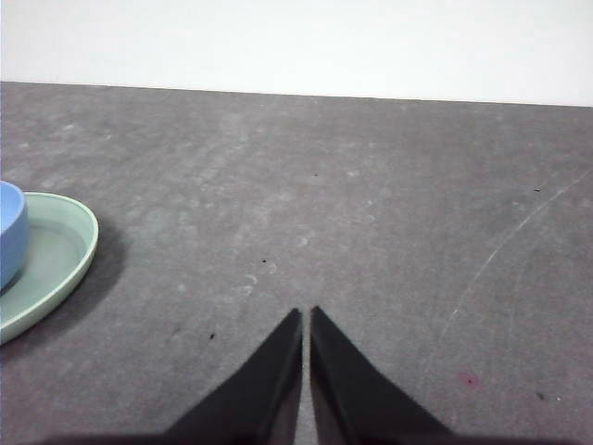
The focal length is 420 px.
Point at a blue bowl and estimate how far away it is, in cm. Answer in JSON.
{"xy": [10, 232], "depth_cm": 26.9}
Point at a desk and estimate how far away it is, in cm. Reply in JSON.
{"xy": [371, 205], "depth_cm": 40.4}
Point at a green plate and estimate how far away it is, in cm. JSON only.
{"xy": [56, 251], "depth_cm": 33.9}
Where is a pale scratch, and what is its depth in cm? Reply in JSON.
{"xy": [493, 254], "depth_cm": 33.8}
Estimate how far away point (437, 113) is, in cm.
62.0
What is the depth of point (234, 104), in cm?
67.2
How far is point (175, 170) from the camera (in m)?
0.475
